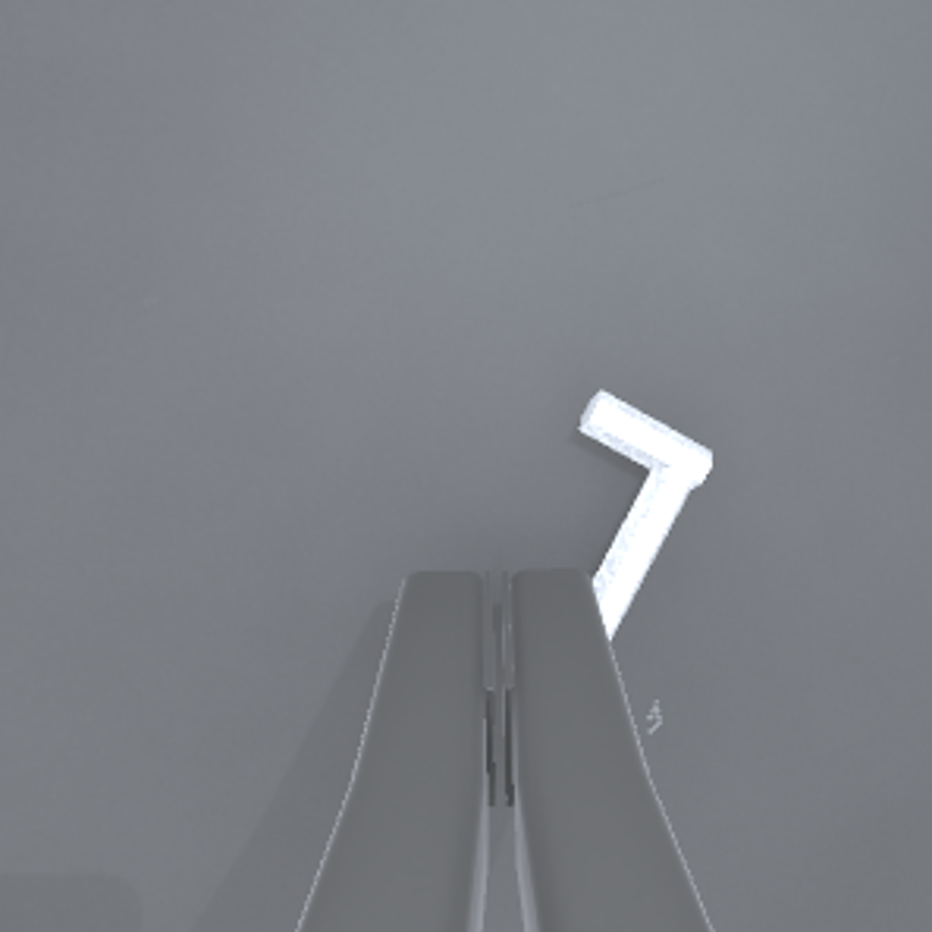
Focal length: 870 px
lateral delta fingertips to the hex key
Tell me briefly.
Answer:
Something like 19 mm right.
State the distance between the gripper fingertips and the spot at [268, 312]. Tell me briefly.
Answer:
About 45 mm straight-line.
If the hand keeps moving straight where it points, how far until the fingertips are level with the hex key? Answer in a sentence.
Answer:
The hex key is 10 mm ahead.
